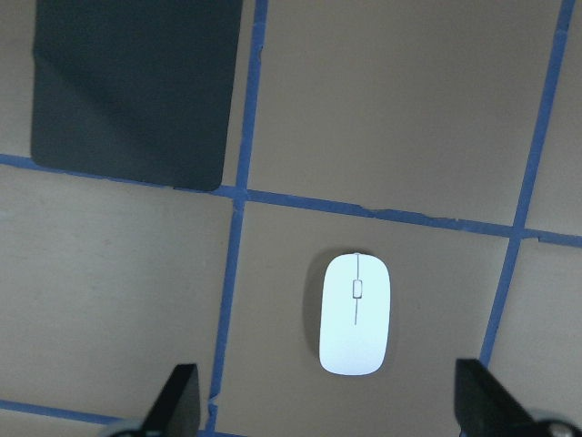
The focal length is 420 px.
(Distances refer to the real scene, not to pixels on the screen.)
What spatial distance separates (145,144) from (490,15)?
294mm

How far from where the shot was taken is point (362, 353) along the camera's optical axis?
0.366 m

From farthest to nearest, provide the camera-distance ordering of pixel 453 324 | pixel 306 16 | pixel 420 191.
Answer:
1. pixel 453 324
2. pixel 420 191
3. pixel 306 16

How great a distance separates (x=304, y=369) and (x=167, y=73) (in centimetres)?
28.5

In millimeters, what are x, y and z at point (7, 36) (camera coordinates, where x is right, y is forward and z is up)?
(-231, 340, 147)

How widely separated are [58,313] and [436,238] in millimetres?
347

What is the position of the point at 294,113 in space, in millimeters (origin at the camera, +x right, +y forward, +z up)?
(1, 347, 86)

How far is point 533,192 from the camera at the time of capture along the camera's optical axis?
0.355 metres

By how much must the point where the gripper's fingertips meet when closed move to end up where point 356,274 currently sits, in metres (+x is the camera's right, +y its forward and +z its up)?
(0.042, 0.195, 0.011)

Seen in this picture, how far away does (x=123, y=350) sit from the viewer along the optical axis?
1.294 feet

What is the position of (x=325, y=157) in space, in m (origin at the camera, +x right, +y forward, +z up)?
(0.027, 0.354, 0.051)

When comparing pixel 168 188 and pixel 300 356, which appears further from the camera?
pixel 300 356

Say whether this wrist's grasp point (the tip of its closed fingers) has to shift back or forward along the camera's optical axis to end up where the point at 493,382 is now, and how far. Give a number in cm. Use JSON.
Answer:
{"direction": "back", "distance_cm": 3.5}

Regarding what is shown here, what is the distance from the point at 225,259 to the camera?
37.4 cm

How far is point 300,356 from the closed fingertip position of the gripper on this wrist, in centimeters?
24.1

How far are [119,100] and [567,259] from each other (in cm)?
40.4

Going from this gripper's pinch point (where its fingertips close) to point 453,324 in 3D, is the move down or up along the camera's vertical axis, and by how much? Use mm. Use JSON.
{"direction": "down", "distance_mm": 38}

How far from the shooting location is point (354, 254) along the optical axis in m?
0.358

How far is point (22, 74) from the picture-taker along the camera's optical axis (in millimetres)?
345

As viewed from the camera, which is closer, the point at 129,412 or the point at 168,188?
the point at 168,188

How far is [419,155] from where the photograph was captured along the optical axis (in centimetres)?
35.1

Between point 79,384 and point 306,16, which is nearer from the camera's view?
point 306,16

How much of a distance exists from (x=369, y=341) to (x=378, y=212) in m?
0.111

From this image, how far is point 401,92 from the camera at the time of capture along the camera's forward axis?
34.2 cm

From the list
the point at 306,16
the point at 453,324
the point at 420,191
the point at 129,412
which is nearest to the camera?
the point at 306,16

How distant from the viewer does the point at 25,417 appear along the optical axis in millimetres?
412

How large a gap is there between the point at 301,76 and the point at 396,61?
0.076 meters
